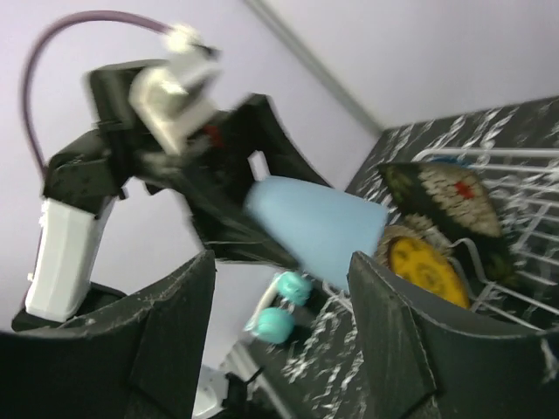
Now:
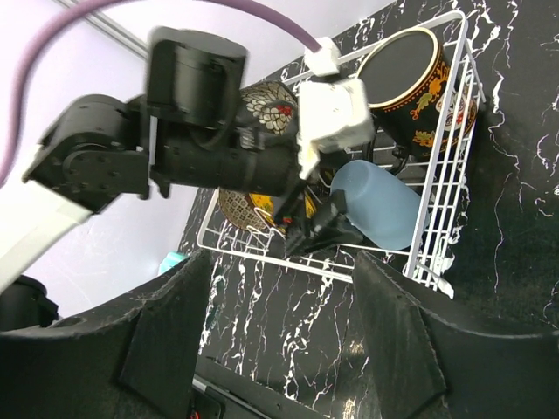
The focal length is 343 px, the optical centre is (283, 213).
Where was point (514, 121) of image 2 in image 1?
out of view
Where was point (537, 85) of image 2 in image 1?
out of view
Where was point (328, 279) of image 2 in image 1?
hidden
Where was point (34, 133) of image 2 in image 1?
hidden
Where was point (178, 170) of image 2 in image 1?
moved
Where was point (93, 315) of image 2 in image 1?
on the gripper
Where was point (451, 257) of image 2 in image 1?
out of view
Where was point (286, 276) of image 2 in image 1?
hidden
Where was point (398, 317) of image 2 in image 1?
on the gripper
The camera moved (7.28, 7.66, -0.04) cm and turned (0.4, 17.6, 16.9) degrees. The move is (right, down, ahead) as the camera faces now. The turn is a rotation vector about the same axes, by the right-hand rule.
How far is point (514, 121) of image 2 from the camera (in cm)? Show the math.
Same point in image 1: out of view, so can't triangulate
Estimated depth ≈ 38.7 cm
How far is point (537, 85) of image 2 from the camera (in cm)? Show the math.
Same point in image 1: out of view, so can't triangulate
Estimated depth ≈ 38.3 cm
